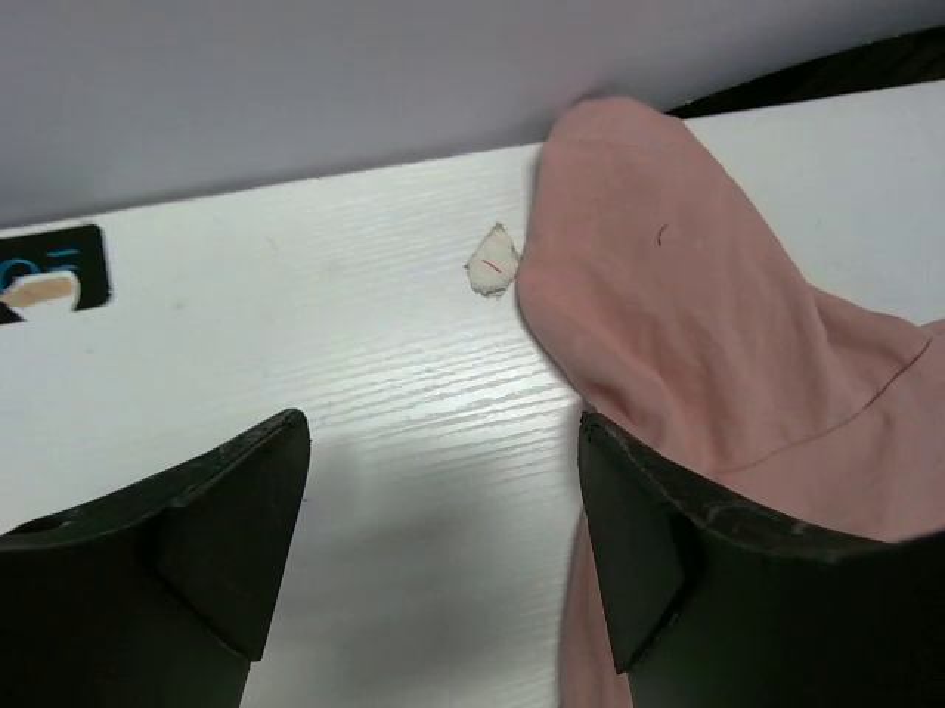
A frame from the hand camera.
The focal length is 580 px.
Q: With pixel columns counted from the left edge, is the small black label located at (x=31, y=257)'s column minus the centre column positive or negative?
A: negative
Q: As the camera sees it, on which side, left or right, is the small black label located at (x=31, y=257) free to be touched without a sideways swipe also catching the small white scrap located at (x=490, y=266)?
A: left
Q: In a per-half count of items, which half's total, left or right, does the pink cloth located at (x=799, y=397) add to?
A: right
